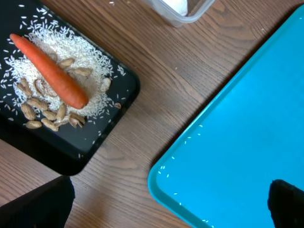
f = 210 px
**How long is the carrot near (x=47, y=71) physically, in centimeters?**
13.2

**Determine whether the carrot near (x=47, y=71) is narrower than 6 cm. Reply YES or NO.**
YES

